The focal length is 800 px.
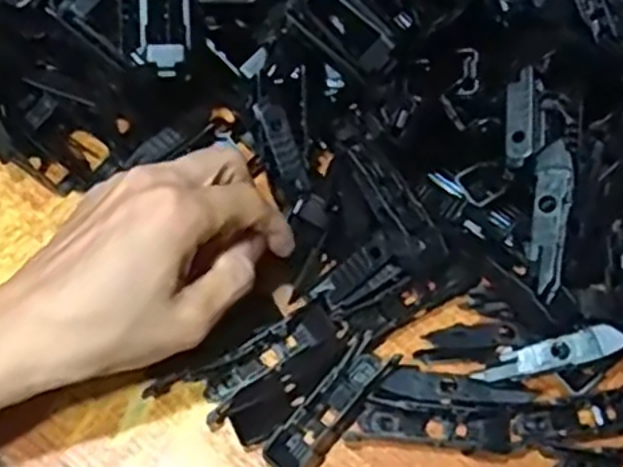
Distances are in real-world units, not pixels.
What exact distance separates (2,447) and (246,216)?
0.458 ft

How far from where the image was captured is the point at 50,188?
1.257 ft

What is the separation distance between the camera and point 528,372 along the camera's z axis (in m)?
0.335

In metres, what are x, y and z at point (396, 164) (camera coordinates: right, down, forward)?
(0.038, -0.031, 0.363)

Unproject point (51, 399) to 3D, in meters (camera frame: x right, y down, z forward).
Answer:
(-0.110, 0.070, 0.334)

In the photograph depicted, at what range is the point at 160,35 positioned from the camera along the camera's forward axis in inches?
13.27

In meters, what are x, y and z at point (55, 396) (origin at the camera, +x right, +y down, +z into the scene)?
(-0.108, 0.069, 0.335)

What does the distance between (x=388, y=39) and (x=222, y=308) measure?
5.03 inches

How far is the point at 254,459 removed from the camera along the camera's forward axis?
331mm

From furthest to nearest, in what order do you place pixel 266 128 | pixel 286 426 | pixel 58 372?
pixel 266 128
pixel 286 426
pixel 58 372

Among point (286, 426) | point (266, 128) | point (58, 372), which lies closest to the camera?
point (58, 372)

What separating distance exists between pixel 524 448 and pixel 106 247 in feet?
0.637

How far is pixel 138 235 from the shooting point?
0.929 ft

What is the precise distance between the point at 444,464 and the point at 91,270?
0.168 m

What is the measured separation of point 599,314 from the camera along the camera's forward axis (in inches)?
13.76

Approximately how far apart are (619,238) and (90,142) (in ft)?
0.827

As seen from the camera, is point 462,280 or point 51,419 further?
point 462,280

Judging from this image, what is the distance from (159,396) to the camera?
1.123 ft

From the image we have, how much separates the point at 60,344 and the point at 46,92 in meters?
0.146

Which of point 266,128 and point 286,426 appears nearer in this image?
point 286,426

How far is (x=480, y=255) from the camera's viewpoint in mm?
347

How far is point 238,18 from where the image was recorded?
1.181ft
